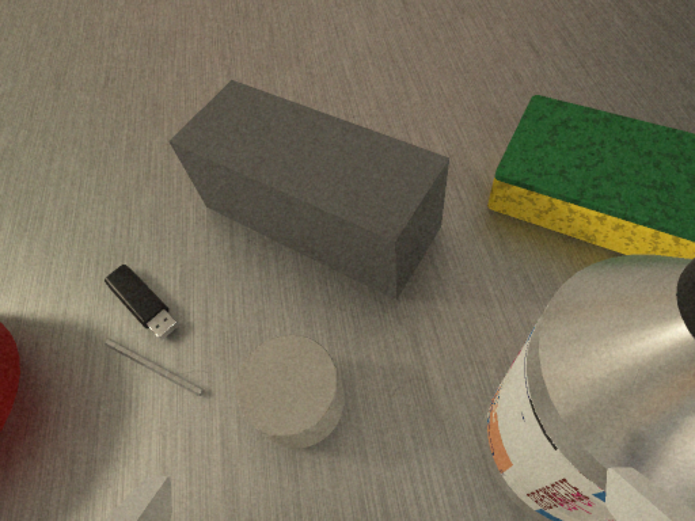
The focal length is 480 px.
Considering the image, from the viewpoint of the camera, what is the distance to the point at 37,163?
341mm

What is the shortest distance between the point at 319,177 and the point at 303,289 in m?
0.068

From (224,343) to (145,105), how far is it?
0.705 feet

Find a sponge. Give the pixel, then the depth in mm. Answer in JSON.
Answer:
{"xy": [600, 178], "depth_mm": 245}

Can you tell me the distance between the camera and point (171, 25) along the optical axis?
0.415 meters

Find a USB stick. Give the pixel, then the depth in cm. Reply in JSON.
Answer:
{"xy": [141, 301], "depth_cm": 26.2}

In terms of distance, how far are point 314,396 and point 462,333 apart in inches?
3.38

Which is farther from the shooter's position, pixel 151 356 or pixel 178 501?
pixel 151 356

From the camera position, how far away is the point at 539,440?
13.9 cm

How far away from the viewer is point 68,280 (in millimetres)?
285

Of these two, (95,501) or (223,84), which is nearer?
(95,501)

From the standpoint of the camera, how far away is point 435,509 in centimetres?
20.4

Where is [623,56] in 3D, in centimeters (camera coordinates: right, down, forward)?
(19.7, -14.6, 33.8)

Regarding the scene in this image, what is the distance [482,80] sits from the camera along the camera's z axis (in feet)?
1.115

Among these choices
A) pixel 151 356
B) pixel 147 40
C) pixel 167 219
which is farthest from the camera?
pixel 147 40

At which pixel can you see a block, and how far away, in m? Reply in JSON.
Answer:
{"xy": [316, 183], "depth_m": 0.229}

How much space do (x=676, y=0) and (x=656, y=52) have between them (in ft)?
0.221

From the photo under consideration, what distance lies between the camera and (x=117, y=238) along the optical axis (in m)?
0.298

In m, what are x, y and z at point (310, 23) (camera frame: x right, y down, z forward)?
(-0.031, -0.197, 0.396)

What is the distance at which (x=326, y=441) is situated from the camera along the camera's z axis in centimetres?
22.3

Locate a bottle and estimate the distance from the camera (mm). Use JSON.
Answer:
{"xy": [600, 391], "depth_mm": 111}
